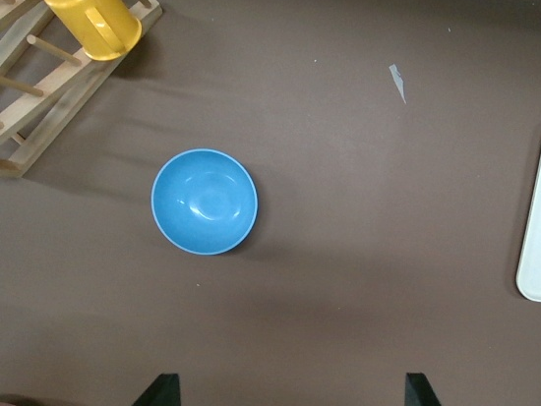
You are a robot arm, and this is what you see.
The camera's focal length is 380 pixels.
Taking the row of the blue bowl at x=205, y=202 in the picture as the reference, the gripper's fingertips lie below it.
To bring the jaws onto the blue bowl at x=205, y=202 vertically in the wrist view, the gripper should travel 0.080 metres up.
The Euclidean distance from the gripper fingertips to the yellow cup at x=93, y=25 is 0.444 metres.
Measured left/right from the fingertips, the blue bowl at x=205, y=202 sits 0.146 metres to the left.
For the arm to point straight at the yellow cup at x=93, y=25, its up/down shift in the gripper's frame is 0.269 metres up.
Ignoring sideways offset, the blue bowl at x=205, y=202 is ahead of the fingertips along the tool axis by 0.369 metres.
